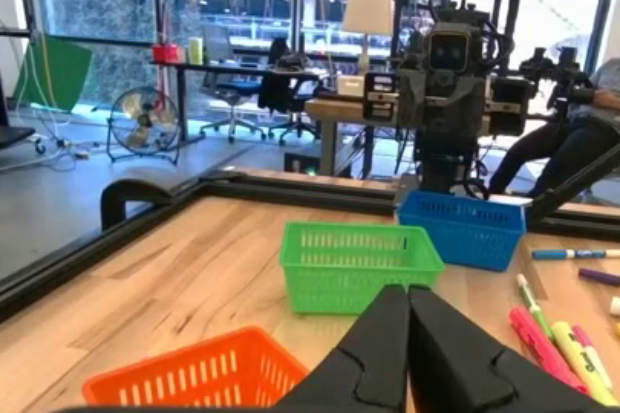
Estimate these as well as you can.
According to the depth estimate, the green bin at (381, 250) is 552 millimetres from the camera.
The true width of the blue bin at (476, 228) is 138 millimetres.
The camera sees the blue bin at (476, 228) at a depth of 575 millimetres.
